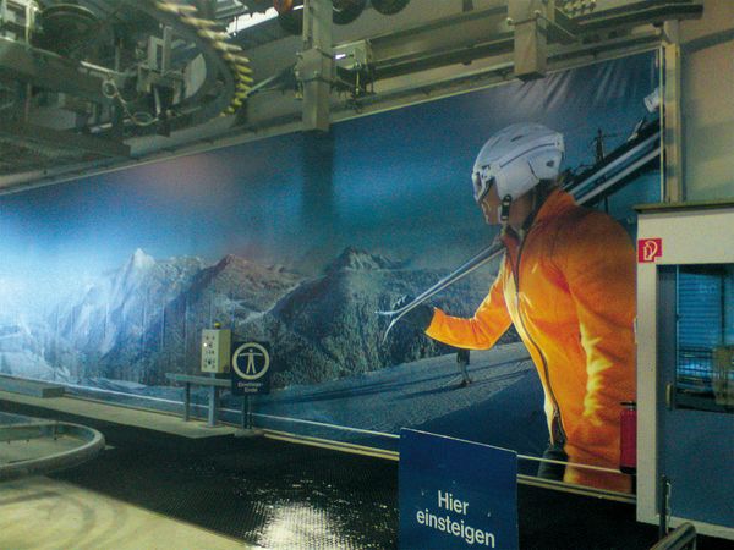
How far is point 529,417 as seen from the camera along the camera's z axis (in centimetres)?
577

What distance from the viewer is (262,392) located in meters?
7.74

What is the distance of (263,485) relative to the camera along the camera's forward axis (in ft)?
18.3

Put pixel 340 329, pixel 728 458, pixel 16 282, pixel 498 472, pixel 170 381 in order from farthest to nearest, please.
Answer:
pixel 16 282, pixel 170 381, pixel 340 329, pixel 728 458, pixel 498 472

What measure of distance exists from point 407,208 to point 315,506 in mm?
3103

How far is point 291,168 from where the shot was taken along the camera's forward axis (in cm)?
789

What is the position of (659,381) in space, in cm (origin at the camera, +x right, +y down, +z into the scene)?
(199, 73, 456)

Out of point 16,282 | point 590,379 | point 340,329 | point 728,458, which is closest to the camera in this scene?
point 728,458

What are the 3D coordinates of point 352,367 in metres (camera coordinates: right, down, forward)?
(-0.15, 0.99, 7.18)

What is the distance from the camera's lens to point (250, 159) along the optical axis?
328 inches

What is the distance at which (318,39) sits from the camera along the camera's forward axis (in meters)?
4.88

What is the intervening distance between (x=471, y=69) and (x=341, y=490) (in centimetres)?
403

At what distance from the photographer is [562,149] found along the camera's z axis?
5.74 meters

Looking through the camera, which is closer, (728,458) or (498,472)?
(498,472)

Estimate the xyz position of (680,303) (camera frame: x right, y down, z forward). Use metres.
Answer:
(2.13, 0.20, 4.57)

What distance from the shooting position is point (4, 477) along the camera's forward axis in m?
2.44

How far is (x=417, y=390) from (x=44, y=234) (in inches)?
315

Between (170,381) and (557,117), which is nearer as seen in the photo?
(557,117)

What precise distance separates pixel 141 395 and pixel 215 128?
12.8 feet

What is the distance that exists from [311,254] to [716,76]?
434cm

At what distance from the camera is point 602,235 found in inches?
215

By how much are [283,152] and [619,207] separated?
13.4 feet
